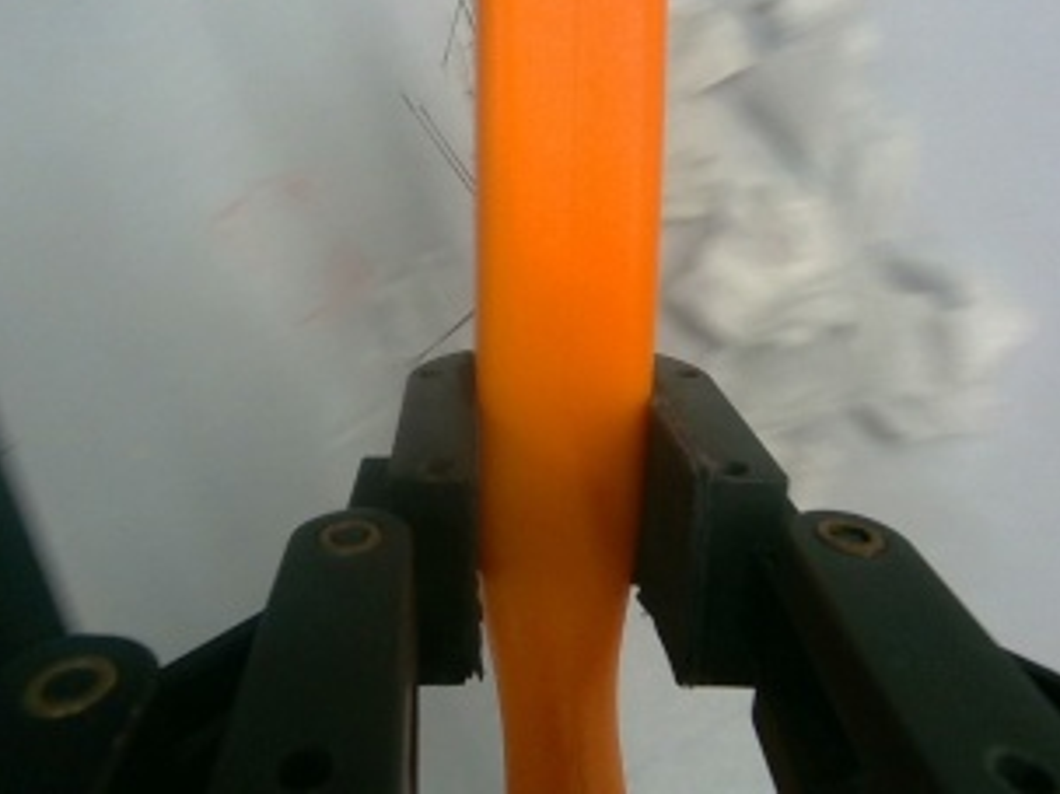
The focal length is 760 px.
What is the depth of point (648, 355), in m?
0.092
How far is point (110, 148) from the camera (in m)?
0.230
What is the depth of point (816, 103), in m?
0.223
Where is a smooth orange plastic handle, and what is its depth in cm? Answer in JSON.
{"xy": [571, 36], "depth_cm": 8.3}
